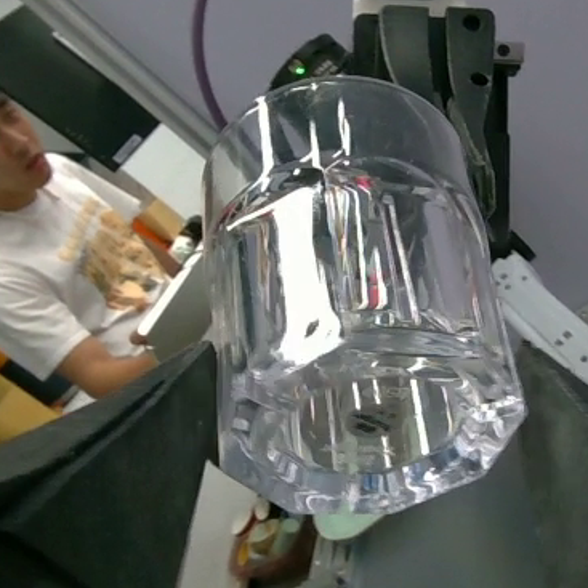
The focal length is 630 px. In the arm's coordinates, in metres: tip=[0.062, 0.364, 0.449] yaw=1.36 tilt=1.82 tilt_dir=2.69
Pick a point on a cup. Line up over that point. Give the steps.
Cup: at (370, 396)
Where the gripper would land: (366, 358)
Error right in the picture ≈ 0.007 m
Error up in the picture ≈ -0.021 m
Picture right, in the arm's axes = (cos(yaw), sin(yaw)) = (cos(1.36), sin(1.36)) = (0.209, 0.978)
Picture up, in the arm's axes = (-sin(yaw), cos(yaw)) = (-0.978, 0.209)
Move = error right × picture right + error up × picture up = 0.007 × (0.209, 0.978) + (-0.021) × (-0.978, 0.209) = (0.022, 0.002) m
Target = tip + move = (0.062, 0.364) + (0.022, 0.002) = (0.084, 0.366) m
Distance to move = √(0.022² + 0.002²) = 0.022 m
Lined up to begin with (within 0.02 m)? 0.022 ≥ 0.02, so no
